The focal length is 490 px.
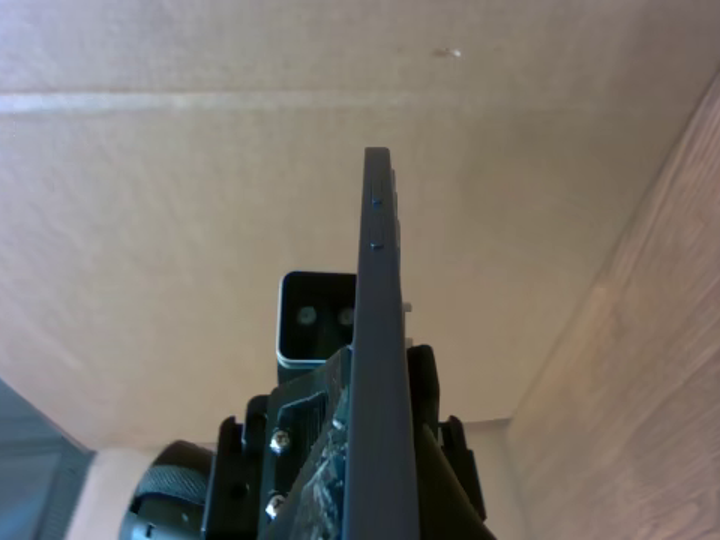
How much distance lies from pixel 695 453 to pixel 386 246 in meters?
0.487

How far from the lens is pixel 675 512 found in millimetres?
473

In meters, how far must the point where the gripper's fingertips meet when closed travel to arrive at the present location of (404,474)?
0.030

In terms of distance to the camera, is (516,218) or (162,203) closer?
(162,203)

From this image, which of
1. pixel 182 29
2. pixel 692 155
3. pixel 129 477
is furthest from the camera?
pixel 129 477

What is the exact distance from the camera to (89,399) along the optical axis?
0.746m

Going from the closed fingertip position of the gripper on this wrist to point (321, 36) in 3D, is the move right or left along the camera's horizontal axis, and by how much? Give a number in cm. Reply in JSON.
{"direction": "left", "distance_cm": 3.3}

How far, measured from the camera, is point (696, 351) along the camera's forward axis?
426 millimetres

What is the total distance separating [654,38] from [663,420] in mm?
367

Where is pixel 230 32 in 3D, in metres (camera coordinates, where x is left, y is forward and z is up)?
(0.090, 0.344, 0.166)

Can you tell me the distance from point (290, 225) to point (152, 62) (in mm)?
187

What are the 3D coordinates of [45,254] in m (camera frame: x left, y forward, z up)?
(0.313, 0.506, 0.016)

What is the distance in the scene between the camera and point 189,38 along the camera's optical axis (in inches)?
13.65

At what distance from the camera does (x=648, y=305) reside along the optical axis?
48.9 centimetres

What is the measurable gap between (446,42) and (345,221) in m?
0.196

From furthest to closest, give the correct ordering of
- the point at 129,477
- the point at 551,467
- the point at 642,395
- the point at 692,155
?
the point at 129,477 > the point at 551,467 > the point at 642,395 > the point at 692,155

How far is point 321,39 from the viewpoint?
1.149 ft

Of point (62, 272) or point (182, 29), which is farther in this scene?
point (62, 272)

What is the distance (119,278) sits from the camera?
1.773 feet

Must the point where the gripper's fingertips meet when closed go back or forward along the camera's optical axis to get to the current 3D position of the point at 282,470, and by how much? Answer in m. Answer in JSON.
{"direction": "forward", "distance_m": 0.075}

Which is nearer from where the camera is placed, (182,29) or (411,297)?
(182,29)

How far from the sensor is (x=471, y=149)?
43.0cm

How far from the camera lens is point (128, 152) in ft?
1.369

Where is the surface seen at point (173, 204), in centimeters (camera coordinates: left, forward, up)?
(17.2, 46.3, 6.1)

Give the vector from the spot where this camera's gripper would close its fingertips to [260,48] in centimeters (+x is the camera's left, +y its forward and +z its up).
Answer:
(7.8, 25.9, 19.4)

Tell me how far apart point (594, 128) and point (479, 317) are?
0.291 m

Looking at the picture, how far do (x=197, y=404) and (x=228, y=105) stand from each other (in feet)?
1.751
